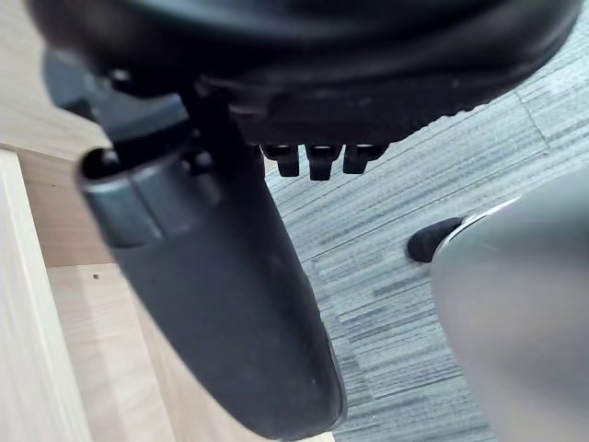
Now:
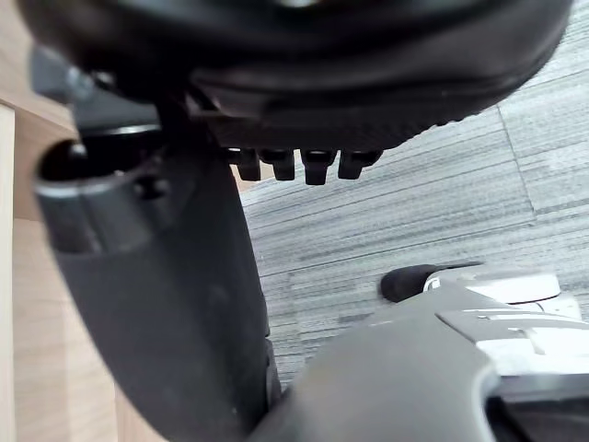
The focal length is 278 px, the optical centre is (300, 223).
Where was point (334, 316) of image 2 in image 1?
[368, 291]
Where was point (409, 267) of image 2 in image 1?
[433, 225]
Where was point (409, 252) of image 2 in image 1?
[429, 211]
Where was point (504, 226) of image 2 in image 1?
[520, 162]
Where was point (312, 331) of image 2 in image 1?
[349, 311]
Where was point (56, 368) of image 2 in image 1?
[106, 407]
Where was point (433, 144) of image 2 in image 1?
hidden
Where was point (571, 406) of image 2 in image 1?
out of view
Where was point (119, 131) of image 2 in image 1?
moved
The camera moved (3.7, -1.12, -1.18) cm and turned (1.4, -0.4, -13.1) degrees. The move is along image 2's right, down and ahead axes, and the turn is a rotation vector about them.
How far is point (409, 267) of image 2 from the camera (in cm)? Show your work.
In image 1: (433, 225)
Lens distortion: small
Without the rotation = (433, 225) rotated by (-1.4, 0.4, 13.1) degrees = (431, 262)
Parallax in x = 431 − 409 = 22 px
Pixels from centre = 431 − 300 = 131 px
Depth = (focal length × move right − pixels from centre × move ahead) / parallax = (278 × 3.7 − 131 × (-1.18)) / 22 = (1028.6 − (-154.58)) / 22 = 1183.18 / 22 = 53.8 cm
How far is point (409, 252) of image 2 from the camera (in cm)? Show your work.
In image 1: (429, 211)
Lens distortion: small
Without the rotation = (429, 211) rotated by (-1.4, 0.4, 13.1) degrees = (430, 248)
Parallax in x = 430 − 409 = 21 px
Pixels from centre = 430 − 300 = 130 px
Depth = (focal length × move right − pixels from centre × move ahead) / parallax = (278 × 3.7 − 130 × (-1.18)) / 21 = (1028.6 − (-153.4)) / 21 = 1182 / 21 = 56.3 cm
